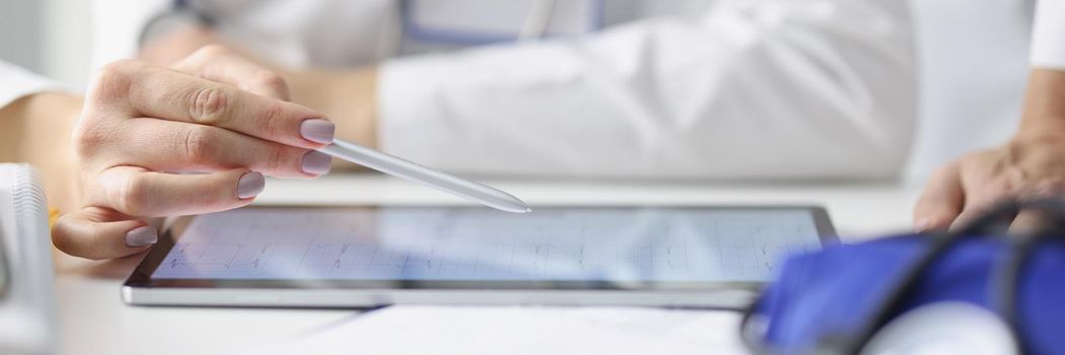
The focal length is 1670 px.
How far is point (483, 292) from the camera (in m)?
0.583
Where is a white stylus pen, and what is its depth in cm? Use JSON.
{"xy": [425, 175], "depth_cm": 60.1}
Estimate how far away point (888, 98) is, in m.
0.823
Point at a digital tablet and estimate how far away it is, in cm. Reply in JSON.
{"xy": [473, 254], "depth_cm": 63.3}
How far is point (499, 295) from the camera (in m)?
0.582
